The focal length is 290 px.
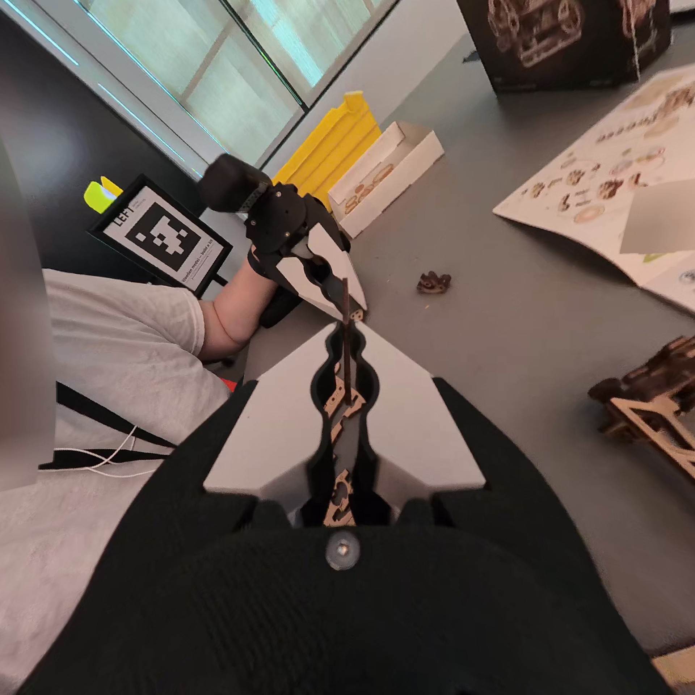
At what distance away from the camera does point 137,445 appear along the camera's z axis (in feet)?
1.04

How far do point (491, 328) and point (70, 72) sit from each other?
67.79 inches

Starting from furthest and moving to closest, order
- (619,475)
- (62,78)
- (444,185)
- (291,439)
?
(62,78), (444,185), (619,475), (291,439)

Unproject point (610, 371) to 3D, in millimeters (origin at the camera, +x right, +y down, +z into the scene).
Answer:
(132, 12, 147)

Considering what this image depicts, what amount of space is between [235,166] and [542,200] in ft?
0.79

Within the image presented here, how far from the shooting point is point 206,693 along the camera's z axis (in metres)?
0.04

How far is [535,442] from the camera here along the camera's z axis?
0.15 m

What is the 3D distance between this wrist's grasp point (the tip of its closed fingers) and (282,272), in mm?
194

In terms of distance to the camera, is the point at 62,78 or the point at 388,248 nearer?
the point at 388,248

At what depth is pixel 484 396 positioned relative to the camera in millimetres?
184

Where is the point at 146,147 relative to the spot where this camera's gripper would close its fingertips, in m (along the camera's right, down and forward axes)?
(-0.841, -0.826, 1.068)

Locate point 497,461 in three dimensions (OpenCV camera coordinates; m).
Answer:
(0.035, 0.027, 0.069)

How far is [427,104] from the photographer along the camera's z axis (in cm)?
54.2

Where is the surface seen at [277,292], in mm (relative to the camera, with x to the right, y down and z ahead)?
(-119, -94, 496)

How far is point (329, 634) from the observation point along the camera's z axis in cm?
4.1

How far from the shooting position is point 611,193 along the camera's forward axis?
0.18 meters

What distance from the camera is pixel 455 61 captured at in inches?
21.94

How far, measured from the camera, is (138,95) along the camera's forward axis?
217.0 cm

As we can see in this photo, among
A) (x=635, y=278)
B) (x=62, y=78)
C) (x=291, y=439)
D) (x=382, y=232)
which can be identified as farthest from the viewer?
(x=62, y=78)

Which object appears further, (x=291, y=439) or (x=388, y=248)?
(x=388, y=248)

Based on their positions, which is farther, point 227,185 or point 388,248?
point 388,248

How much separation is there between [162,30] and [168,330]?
2.88 m

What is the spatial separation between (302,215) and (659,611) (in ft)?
1.12

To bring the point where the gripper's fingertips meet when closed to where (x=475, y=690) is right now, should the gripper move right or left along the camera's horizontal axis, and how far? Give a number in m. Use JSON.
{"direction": "right", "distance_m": 0.018}

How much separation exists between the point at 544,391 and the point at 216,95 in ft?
10.25

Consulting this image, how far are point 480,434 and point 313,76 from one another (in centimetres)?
309.5

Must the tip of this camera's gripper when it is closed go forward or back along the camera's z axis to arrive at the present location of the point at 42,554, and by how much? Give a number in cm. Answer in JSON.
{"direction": "forward", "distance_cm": 7.6}
